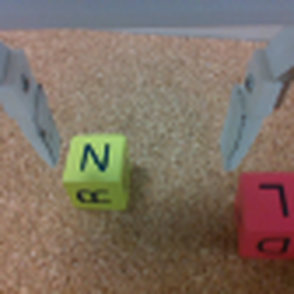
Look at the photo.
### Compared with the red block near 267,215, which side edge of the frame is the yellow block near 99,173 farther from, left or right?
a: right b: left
a: right

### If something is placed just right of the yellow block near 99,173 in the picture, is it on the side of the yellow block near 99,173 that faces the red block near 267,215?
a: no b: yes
b: yes

